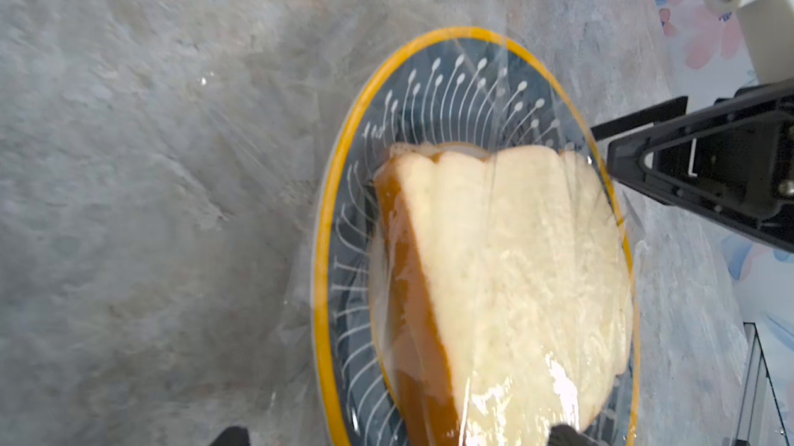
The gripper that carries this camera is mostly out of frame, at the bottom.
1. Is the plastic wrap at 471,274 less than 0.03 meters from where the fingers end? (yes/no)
no
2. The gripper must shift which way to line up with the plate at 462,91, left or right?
right
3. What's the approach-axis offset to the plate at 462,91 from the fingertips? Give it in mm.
~112 millimeters
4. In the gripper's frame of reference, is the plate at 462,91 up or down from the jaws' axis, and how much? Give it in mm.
up by 47 millimeters
